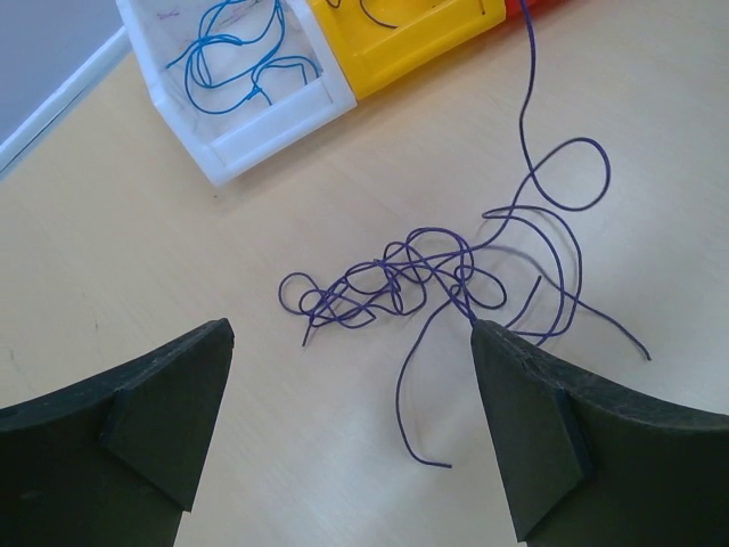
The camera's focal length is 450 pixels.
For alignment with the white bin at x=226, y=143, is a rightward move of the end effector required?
no
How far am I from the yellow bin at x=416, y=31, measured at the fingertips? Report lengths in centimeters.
24.4 centimeters
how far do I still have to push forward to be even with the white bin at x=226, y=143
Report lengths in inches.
7.5 inches
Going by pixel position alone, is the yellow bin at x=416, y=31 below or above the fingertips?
above
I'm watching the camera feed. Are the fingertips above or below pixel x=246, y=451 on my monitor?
above
